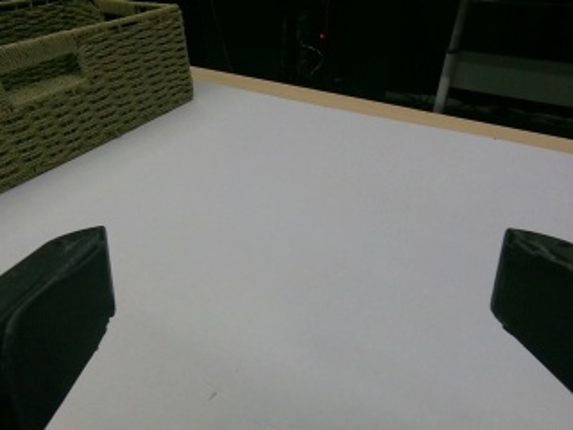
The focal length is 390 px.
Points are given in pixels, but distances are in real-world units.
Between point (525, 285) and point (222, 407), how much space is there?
0.552ft

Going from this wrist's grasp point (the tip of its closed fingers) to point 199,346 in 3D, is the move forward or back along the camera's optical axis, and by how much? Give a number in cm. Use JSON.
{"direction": "forward", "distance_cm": 11.8}

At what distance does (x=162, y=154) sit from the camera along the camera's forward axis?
0.414 metres

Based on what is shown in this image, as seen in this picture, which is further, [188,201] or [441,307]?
[188,201]

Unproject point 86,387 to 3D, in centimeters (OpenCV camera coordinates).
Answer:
(-11.1, 9.6, 20.9)

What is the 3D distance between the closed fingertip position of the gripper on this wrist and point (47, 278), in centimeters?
6.6

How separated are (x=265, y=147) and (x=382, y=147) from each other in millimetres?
124

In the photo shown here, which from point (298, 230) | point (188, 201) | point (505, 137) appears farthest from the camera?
point (505, 137)

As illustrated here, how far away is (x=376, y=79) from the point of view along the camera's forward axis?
1.822 meters

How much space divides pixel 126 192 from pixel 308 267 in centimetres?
19.4

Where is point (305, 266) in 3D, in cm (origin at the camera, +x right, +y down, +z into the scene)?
(1.3, 3.7, 28.4)

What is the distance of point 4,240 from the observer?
306mm

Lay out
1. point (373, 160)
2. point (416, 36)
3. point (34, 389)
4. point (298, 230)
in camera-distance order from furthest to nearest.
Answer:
point (416, 36)
point (373, 160)
point (298, 230)
point (34, 389)

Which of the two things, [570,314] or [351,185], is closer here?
[570,314]

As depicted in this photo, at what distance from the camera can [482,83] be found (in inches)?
60.15

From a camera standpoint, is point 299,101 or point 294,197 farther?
point 299,101

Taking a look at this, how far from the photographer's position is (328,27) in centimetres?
181.8

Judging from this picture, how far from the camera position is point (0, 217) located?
1.080 ft

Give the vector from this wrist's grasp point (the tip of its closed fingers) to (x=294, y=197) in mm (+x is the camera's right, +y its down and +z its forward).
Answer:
(4, -22, 238)

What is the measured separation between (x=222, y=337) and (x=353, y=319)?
0.269 feet

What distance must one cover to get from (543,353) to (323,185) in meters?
0.289

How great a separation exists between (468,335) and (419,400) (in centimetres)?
5.6

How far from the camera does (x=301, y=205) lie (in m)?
0.341

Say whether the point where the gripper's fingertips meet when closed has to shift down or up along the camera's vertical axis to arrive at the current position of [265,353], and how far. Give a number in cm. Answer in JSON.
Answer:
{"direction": "down", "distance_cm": 7.5}

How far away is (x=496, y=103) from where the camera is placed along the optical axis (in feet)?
5.374

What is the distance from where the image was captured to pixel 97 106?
41.5cm

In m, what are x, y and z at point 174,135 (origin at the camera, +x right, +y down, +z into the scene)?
(-0.132, -0.094, 0.452)
